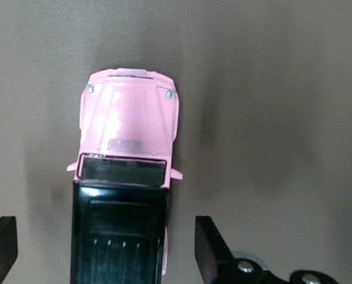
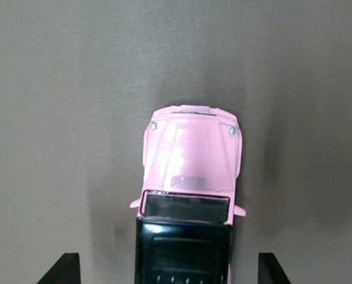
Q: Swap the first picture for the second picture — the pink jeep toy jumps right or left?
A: right
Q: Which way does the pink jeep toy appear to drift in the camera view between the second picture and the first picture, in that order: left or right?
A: left
